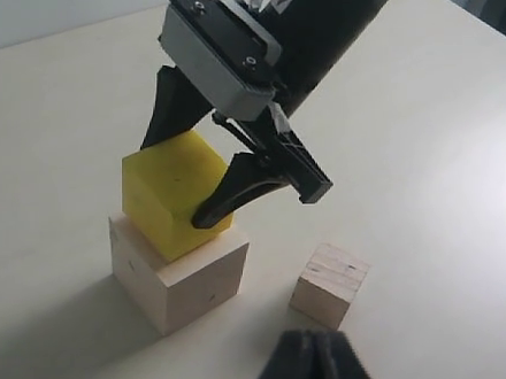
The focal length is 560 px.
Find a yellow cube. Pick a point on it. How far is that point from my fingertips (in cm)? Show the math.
Where the fingertips would meet: at (321, 372), depth ≈ 12.0 cm
Yellow cube: at (178, 172), depth ≈ 39.6 cm
Forward = object depth - fingertip depth = 39.6 - 12.0 = 27.6 cm
Right of the fingertips ≈ -9.6 cm
Down from the fingertips ≈ -6.6 cm
Straight-line distance = √(forward² + right² + down²) = √(27.6² + (-9.6)² + (-6.6)²) = 30.0 cm
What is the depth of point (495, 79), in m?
0.84
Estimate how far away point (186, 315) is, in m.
0.47
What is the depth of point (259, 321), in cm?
49.9
